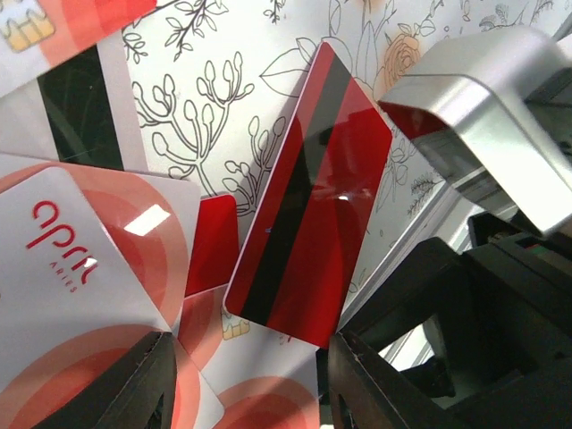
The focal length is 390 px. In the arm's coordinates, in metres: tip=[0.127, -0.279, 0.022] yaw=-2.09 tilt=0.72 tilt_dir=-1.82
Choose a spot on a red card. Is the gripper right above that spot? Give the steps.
Red card: pixel (298, 259)
Going straight down, the gripper lands at: (211, 324)
Gap right in the picture ≈ 0.029 m
Gap up in the picture ≈ 0.013 m
Picture right, in the arm's axes = (cos(yaw), sin(yaw)) = (cos(-2.09), sin(-2.09)) = (-0.496, -0.868)
Picture up, in the arm's axes = (-sin(yaw), cos(yaw)) = (0.868, -0.496)
Move = gap right × picture right + gap up × picture up = 0.029 × (-0.496, -0.868) + 0.013 × (0.868, -0.496) = (-0.003, -0.032) m
Goal = tip + move = (0.127, -0.279) + (-0.003, -0.032) = (0.124, -0.311) m
Distance to move = √((-0.003)² + (-0.032)²) = 0.032 m
Lined up (within 0.02 m)? 0.032 ≥ 0.02, so no
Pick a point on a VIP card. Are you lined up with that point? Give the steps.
VIP card: pixel (11, 306)
Going straight down, the gripper lands at: (211, 324)
Gap right in the picture ≈ -0.047 m
Gap up in the picture ≈ 0.022 m
Picture right, in the arm's axes = (cos(yaw), sin(yaw)) = (cos(-2.09), sin(-2.09)) = (-0.496, -0.868)
Picture up, in the arm's axes = (-sin(yaw), cos(yaw)) = (0.868, -0.496)
Move = gap right × picture right + gap up × picture up = -0.047 × (-0.496, -0.868) + 0.022 × (0.868, -0.496) = (0.042, 0.030) m
Goal = tip + move = (0.127, -0.279) + (0.042, 0.030) = (0.169, -0.249) m
Distance to move = √(0.042² + 0.030²) = 0.052 m
Lined up (within 0.02 m)? 0.052 ≥ 0.02, so no
